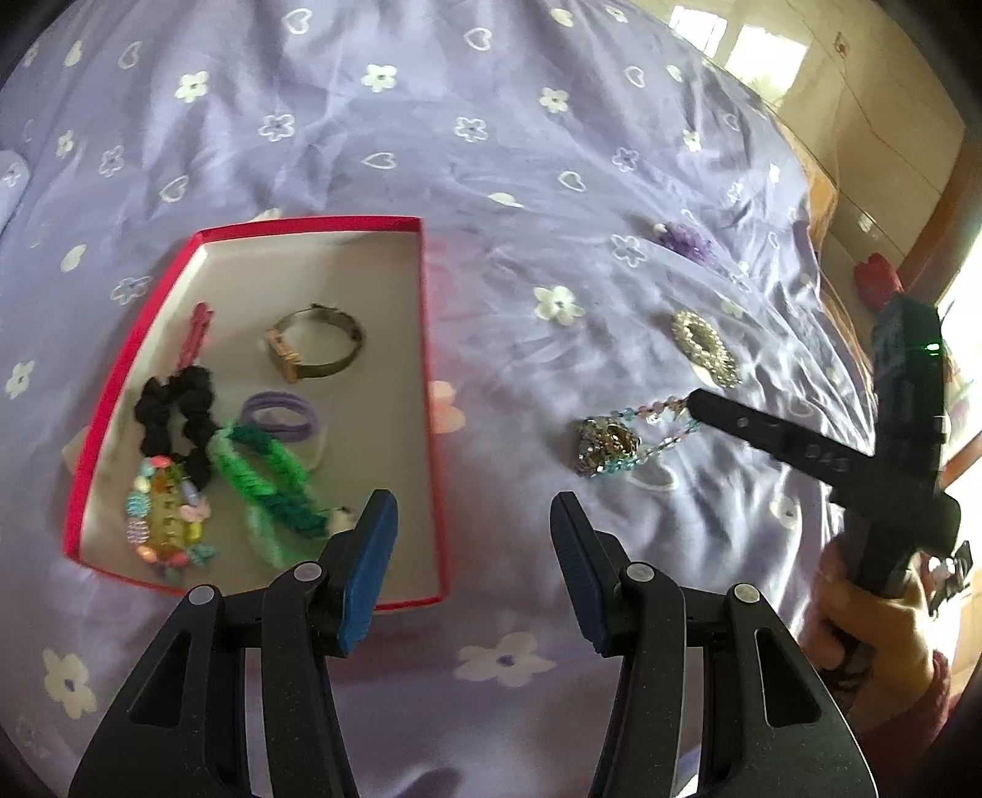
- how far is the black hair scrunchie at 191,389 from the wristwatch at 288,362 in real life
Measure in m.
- The wristwatch at 288,362 and the black hair scrunchie at 191,389 are 0.064 m apart.
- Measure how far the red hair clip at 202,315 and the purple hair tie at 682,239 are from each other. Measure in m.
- The 3D distance between the red hair clip at 202,315 and the purple hair tie at 682,239 comes to 0.507 m.
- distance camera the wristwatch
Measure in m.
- The wristwatch appears at a camera distance of 0.199 m.
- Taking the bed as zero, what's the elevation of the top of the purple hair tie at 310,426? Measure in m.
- Measured up from the bed, the highest point of the purple hair tie at 310,426 is at 0.018 m.
